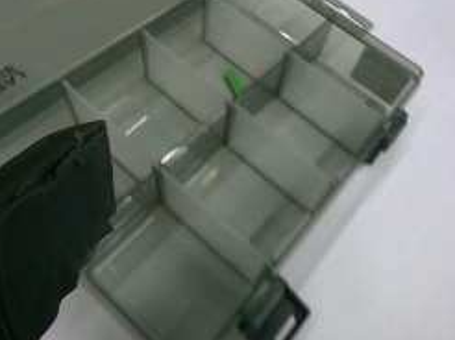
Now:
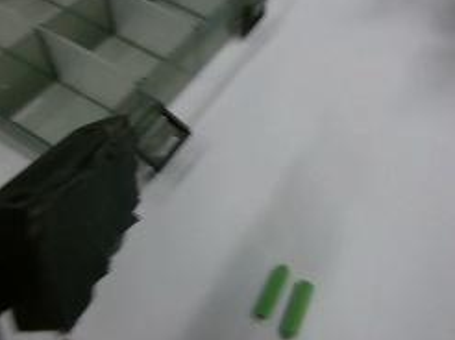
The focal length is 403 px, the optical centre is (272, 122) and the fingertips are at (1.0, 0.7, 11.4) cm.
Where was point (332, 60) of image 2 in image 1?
out of view
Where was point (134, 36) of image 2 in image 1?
[246, 151]
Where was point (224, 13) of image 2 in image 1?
[362, 151]
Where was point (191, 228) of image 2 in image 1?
out of view
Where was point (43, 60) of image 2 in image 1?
[153, 186]
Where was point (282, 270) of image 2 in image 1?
out of view
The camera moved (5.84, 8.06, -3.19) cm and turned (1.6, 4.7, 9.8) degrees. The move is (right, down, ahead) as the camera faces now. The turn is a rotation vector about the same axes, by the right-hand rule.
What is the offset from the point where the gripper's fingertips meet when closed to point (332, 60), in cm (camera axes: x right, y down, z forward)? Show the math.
In image 1: out of view, so can't triangulate
Depth by eye ≈ 28.1 cm
Right of the camera = (x − centre x) × depth / focal length = (332 − 272) × 28.1 / 403 = 4.2 cm
Down from the camera = (y − centre y) × depth / focal length = (60 − 122) × 28.1 / 403 = -4.3 cm
Offset = (right, down, depth) − fingertips = (4.2, -4.3, 28.1) − (1.0, 0.7, 11.4) = (3.2, -5.0, 16.7) cm
Between the fingers? no
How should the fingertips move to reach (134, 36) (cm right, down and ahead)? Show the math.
In image 1: (246, 151)
Lens distortion: small
Without the rotation = (246, 151) rotated by (-1.6, -4.7, -9.8) degrees = (219, 169)
Parallax in y = 169 − 36 = 133 px
Pixels from centre = 169 − 122 = 47 px
Depth = (focal length × move down − pixels from centre × move ahead) / parallax = (403 × 8.06 − 47 × (-3.19)) / 133 = (3248.18 − (-149.93)) / 133 = 3398.11 / 133 = 25.5 cm
Right of the camera = (x − centre x) × depth / focal length = (134 − 272) × 25.5 / 403 = -8.7 cm
Down from the camera = (y − centre y) × depth / focal length = (36 − 122) × 25.5 / 403 = -5.4 cm
Offset = (right, down, depth) − fingertips = (-8.7, -5.4, 25.5) − (1.0, 0.7, 11.4) = (-9.7, -6.1, 14.1) cm
Between the fingers? no
